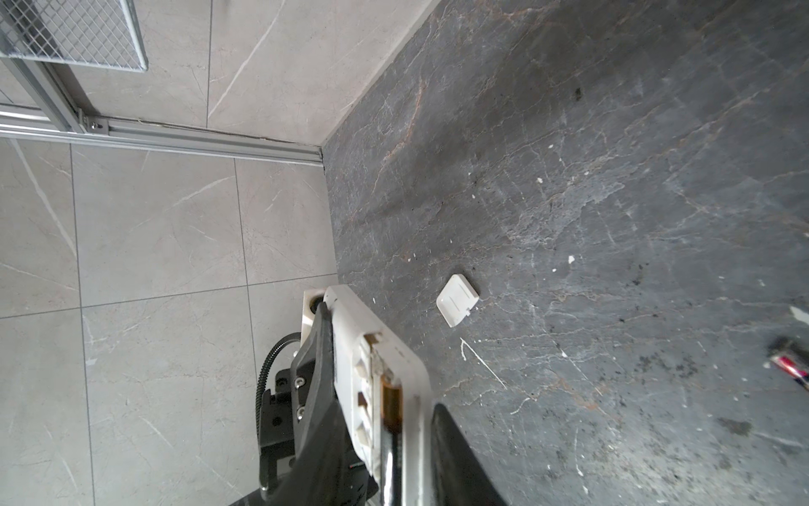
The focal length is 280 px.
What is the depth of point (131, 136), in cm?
51.5
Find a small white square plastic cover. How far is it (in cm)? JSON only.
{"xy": [459, 297], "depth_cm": 32.8}
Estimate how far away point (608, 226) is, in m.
0.212
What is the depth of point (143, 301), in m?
0.514
